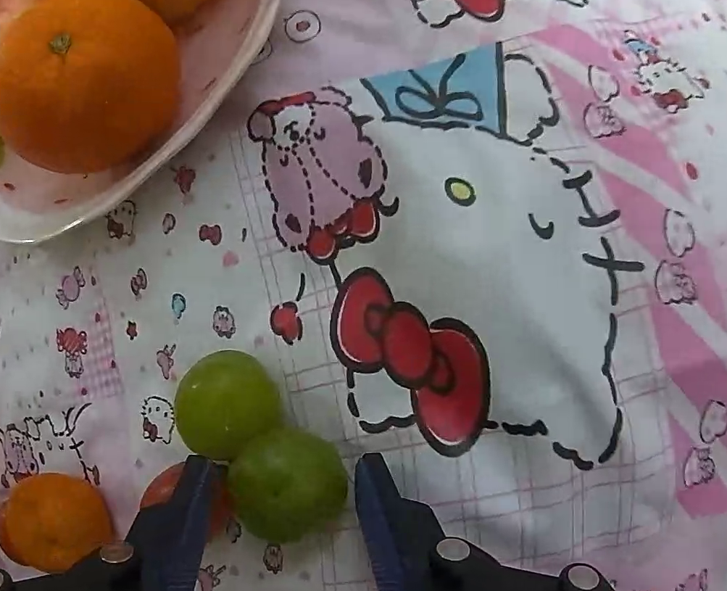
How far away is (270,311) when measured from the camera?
0.14 metres

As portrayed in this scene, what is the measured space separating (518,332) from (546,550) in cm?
6.3

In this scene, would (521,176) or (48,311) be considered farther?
(48,311)

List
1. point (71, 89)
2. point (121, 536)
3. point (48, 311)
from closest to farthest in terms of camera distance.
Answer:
point (71, 89)
point (121, 536)
point (48, 311)

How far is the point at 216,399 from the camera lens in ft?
0.39

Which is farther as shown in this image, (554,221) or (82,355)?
(82,355)

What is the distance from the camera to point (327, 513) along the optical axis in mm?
112

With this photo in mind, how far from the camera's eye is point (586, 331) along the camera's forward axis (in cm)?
11.3

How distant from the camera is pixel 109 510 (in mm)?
142

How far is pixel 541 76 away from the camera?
5.02 inches

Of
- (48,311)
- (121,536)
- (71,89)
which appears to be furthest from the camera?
(48,311)

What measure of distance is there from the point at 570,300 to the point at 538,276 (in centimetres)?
1.1

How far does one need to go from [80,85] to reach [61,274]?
0.10m

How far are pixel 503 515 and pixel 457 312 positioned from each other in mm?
59

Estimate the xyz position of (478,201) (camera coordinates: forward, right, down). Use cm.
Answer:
(12.6, 3.4, -2.7)

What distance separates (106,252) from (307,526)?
131mm

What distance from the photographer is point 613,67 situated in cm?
12.0

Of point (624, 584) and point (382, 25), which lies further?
point (382, 25)

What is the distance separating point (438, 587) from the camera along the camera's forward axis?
0.225 feet

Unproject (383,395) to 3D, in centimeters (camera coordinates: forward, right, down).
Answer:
(12.8, 0.6, 2.9)

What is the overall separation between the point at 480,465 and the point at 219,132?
14.1 cm

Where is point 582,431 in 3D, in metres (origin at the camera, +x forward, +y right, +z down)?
(0.109, 0.062, 0.035)

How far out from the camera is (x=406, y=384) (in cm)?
12.6
